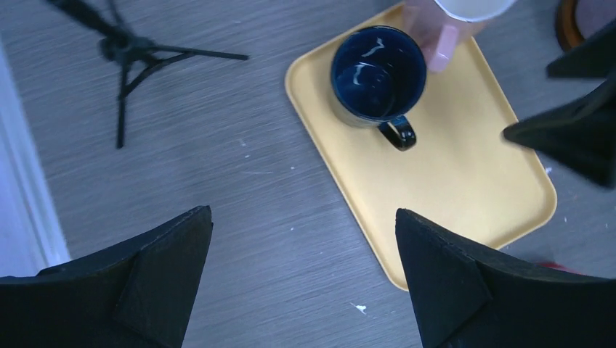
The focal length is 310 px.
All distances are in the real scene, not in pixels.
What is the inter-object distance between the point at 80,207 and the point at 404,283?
402 millimetres

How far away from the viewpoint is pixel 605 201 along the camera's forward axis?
377 millimetres

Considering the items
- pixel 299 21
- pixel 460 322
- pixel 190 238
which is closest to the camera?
pixel 460 322

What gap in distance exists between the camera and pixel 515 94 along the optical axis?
1.231 ft

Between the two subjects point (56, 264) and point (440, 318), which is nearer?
point (440, 318)

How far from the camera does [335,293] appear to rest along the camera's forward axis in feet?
1.25

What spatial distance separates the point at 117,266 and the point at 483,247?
102mm

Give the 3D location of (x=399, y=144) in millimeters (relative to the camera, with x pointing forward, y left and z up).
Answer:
(310, -91, 31)

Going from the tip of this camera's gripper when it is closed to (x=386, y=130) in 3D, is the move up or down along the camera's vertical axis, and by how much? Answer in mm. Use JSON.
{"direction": "up", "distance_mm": 65}

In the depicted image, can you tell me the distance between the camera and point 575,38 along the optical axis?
0.36 meters

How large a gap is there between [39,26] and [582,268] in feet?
2.37

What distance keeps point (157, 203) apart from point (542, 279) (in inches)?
15.38

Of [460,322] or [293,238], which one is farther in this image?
[293,238]

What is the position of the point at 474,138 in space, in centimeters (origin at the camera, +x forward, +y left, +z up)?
(37.5, -20.1, 4.5)

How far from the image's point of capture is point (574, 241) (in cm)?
37.7

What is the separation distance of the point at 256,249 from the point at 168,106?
20.2 centimetres

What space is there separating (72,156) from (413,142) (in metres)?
0.40

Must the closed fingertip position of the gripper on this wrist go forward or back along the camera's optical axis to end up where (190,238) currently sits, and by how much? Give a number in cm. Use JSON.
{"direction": "back", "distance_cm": 2.6}

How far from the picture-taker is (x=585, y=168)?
21.1 cm

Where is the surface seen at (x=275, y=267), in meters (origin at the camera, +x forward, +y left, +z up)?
(0.379, 0.039, -0.111)

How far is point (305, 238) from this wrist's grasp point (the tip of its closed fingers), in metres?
0.24

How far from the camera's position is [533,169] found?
1.228ft

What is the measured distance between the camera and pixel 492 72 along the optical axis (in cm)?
37.5

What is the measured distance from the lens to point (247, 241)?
0.38 meters

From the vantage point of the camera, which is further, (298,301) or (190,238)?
(298,301)

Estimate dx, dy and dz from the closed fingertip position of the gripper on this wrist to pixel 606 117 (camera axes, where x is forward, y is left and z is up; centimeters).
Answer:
(2.6, -17.1, 5.1)

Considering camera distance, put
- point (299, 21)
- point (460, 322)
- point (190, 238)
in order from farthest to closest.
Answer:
point (299, 21), point (190, 238), point (460, 322)
